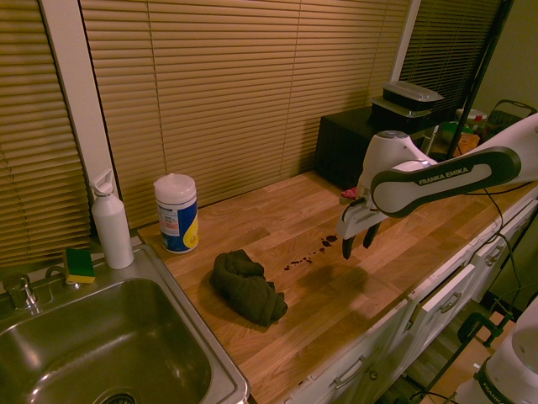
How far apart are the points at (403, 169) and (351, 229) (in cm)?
20.4
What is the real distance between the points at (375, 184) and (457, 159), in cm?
15.4
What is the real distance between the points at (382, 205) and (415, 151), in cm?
14.8
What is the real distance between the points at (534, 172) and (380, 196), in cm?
24.0
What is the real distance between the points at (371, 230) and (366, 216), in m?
0.107
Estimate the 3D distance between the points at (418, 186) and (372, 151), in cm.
16.0
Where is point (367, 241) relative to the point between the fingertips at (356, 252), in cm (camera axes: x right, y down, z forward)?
3.3, -2.9, 1.0
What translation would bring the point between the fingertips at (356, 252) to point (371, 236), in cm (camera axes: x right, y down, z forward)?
3.8, -4.2, -0.5
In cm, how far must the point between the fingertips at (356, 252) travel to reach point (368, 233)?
6.1
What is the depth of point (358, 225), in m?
0.816
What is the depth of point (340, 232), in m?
0.813
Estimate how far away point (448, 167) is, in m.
0.571
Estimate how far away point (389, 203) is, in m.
0.648
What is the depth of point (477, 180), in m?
0.548
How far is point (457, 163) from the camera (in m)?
0.561
